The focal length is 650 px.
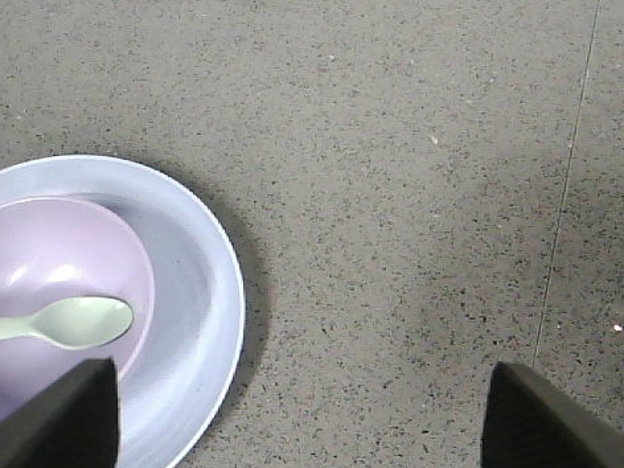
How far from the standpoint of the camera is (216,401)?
1.166 feet

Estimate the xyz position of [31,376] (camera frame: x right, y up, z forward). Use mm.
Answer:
(-163, -83, 379)

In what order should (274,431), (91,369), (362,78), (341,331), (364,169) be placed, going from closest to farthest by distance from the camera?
1. (91,369)
2. (274,431)
3. (341,331)
4. (364,169)
5. (362,78)

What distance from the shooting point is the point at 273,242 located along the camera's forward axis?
42.8cm

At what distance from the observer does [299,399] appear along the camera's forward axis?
1.239 feet

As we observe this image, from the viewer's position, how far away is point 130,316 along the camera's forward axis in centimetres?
38.9

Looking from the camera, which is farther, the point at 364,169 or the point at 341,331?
the point at 364,169

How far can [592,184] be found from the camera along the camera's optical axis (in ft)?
1.456

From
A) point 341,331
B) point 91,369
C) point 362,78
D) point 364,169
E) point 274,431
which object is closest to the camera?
point 91,369

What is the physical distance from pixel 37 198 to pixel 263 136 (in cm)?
16.0

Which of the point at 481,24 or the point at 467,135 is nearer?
the point at 467,135

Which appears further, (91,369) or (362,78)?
(362,78)

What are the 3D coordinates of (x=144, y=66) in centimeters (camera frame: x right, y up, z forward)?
(-12.8, 12.8, 50.3)

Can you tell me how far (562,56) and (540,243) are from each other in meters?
0.165

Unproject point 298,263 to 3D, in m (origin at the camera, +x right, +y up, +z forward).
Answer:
(-0.009, -0.019, 0.420)

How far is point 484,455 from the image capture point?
11.9 centimetres

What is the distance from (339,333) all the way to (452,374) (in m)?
0.071

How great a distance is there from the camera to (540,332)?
1.295 ft

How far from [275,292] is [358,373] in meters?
0.073

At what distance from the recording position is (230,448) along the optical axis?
36.6 centimetres

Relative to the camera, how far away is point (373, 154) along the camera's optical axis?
459mm

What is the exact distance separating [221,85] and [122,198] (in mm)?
124

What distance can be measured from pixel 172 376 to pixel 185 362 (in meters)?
0.010
